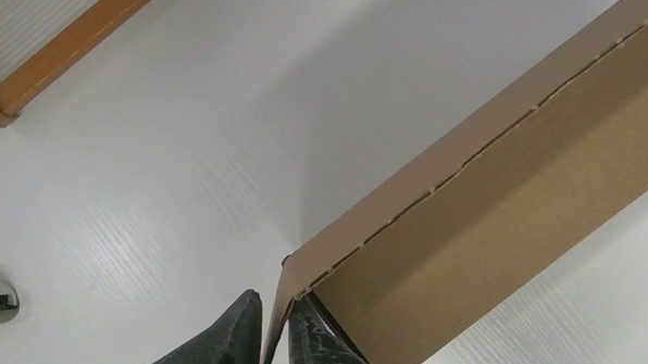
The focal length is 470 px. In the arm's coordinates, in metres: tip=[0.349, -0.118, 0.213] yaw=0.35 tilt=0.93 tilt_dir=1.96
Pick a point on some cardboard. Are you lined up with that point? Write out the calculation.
Cardboard: pixel (643, 88)
Going straight down, the gripper lands at: (301, 279)
Offset right in the image ≈ 0.127 m
Offset up in the image ≈ 0.074 m
Image right, in the arm's axes = (cos(yaw), sin(yaw)) = (cos(0.35), sin(0.35)) = (0.939, 0.343)
Image up, in the arm's axes = (-sin(yaw), cos(yaw)) = (-0.343, 0.939)
Move = offset right × image right + offset up × image up = 0.127 × (0.939, 0.343) + 0.074 × (-0.343, 0.939) = (0.094, 0.113) m
Target = tip + move = (0.349, -0.118) + (0.094, 0.113) = (0.443, -0.005) m
Distance to move = √(0.094² + 0.113²) = 0.147 m
Lined up (within 0.02 m)? 0.147 ≥ 0.02, so no
